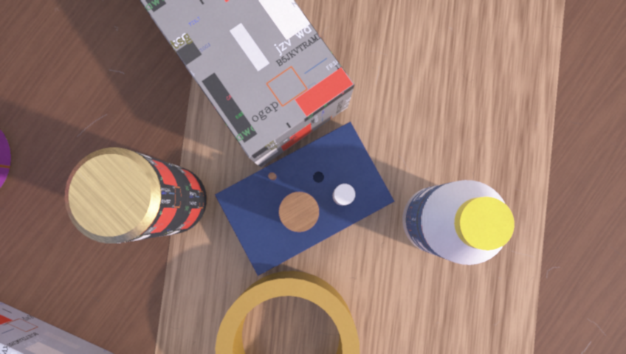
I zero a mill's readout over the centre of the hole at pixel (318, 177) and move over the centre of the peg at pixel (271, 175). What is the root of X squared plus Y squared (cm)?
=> 3.4
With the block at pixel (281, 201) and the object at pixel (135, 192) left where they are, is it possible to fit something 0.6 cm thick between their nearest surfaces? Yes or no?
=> Yes.
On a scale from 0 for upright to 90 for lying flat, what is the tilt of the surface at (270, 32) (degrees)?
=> 90
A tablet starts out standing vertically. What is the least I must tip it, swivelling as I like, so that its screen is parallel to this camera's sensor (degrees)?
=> 86
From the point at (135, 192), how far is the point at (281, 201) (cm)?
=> 12.8
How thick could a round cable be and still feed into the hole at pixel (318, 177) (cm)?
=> 0.8
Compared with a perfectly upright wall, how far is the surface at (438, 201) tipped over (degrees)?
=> 28
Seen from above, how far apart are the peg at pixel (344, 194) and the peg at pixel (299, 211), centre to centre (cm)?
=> 3.3
